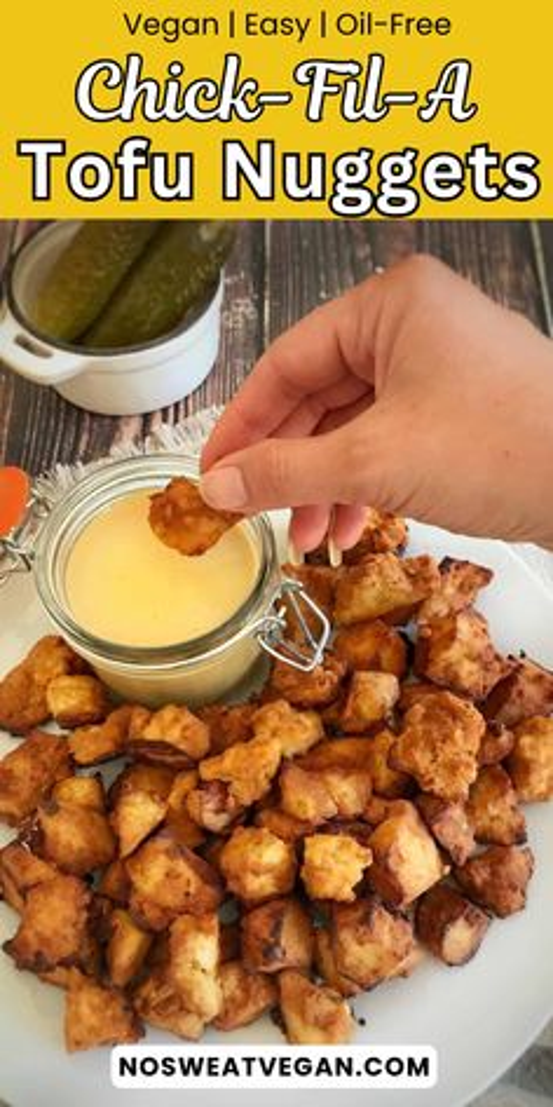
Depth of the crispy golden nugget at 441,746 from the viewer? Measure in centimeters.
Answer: About 56.6 centimeters.
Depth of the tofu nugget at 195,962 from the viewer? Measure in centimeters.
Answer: About 54.2 centimeters.
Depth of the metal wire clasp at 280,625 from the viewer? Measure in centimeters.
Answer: About 59.0 centimeters.
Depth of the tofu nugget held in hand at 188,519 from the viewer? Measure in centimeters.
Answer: About 58.1 centimeters.
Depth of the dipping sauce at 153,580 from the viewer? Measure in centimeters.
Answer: About 59.7 centimeters.
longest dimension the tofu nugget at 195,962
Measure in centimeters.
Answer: That's around 2.9 centimeters.
